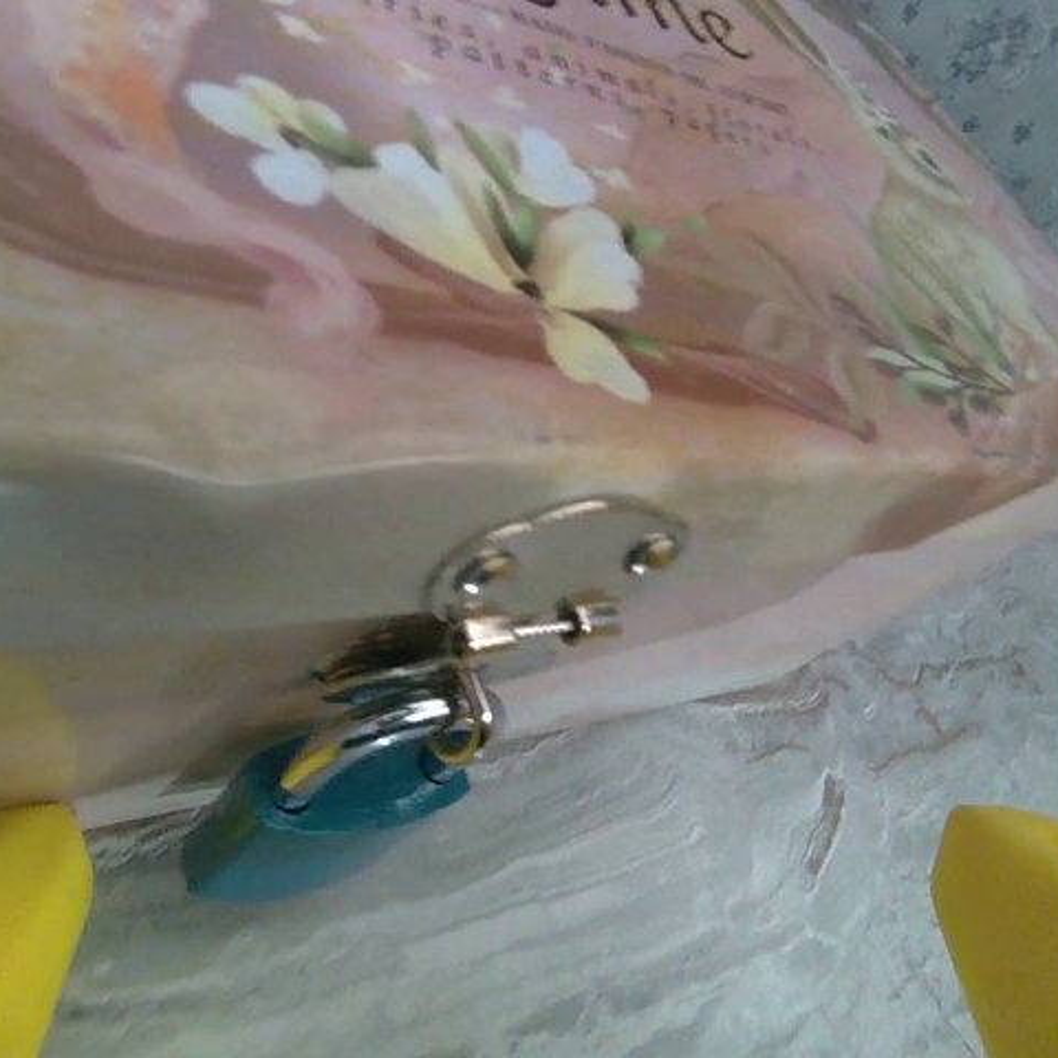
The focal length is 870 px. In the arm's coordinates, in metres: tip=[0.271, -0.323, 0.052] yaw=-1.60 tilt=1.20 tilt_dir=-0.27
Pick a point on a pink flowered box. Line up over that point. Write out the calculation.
Pink flowered box: pixel (444, 331)
Spot straight below the gripper: (357, 924)
Error right in the picture ≈ -0.032 m, ignoring height (the point only appears right of the landing spot because of the viewpoint)
Error up in the picture ≈ 0.015 m
Picture right, in the arm's axes = (cos(yaw), sin(yaw)) = (cos(-1.60), sin(-1.60)) = (-0.029, -1.000)
Picture up, in the arm's axes = (-sin(yaw), cos(yaw)) = (1.000, -0.029)
Move = error right · picture right + error up · picture up = -0.032 · (-0.029, -1.000) + 0.015 · (1.000, -0.029) = (0.016, 0.032) m
New position = tip + move = (0.271, -0.323) + (0.016, 0.032) = (0.287, -0.291) m
Distance to move = √(0.016² + 0.032²) = 0.036 m
Lined up before the move (within 0.02 m)? 0.036 ≥ 0.02, so no
